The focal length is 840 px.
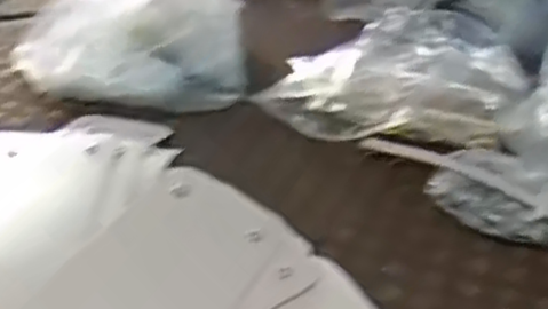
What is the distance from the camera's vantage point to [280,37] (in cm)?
123.7

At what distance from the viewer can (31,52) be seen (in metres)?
1.059

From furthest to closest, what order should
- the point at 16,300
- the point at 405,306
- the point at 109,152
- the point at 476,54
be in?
the point at 476,54
the point at 109,152
the point at 405,306
the point at 16,300

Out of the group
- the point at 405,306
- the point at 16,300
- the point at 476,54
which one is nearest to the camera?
the point at 16,300

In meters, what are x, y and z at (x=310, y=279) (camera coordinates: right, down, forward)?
(0.031, 0.104, 0.706)

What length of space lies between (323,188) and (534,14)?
15.17 inches

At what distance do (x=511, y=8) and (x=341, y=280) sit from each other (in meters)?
0.514

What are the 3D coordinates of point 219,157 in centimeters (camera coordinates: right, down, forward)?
(-6.0, 0.3, 93.0)

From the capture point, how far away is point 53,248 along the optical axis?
2.141ft

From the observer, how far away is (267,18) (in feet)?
4.145

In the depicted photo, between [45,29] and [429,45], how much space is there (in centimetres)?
47.0

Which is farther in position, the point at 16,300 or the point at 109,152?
the point at 109,152

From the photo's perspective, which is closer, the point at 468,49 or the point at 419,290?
the point at 419,290

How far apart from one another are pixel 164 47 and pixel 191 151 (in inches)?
6.46

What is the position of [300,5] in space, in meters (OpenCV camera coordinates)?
(0.038, -0.218, 1.224)

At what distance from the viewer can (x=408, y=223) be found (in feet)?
2.723

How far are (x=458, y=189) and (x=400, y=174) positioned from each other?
74 mm

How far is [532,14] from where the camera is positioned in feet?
3.404

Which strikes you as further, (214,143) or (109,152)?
(214,143)

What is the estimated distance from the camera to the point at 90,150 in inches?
31.45

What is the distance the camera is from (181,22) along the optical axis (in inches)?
40.88

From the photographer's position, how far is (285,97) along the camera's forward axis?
1001mm

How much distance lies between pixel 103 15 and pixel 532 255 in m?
0.589
